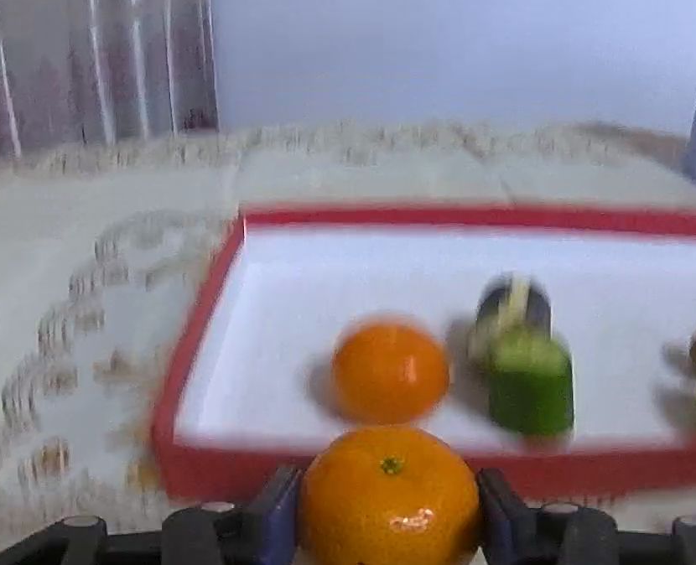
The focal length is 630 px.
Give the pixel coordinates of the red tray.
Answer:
(250,474)

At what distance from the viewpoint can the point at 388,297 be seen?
32.3cm

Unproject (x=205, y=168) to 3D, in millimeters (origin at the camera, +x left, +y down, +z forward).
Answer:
(123, -99, 525)

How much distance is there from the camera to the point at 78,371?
0.898 feet

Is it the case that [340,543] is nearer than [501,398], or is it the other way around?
[340,543]

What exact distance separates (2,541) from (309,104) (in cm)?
118.0

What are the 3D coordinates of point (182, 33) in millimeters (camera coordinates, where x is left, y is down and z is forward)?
(363, -543, 1252)

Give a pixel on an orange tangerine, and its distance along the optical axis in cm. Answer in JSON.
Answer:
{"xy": [388, 520], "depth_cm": 11.9}

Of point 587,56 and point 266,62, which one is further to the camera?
point 266,62

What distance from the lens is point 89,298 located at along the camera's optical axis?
0.33 m

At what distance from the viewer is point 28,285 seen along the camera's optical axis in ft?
1.16

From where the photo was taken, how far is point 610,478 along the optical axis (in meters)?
0.19

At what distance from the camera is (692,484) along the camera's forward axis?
19.3 cm

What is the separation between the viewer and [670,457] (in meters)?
0.18

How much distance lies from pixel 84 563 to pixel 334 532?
0.186 ft

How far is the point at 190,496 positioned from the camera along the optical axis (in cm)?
20.1

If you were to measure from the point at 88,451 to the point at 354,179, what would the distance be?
0.32m

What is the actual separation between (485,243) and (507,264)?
17 millimetres

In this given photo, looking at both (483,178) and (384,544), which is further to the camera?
(483,178)
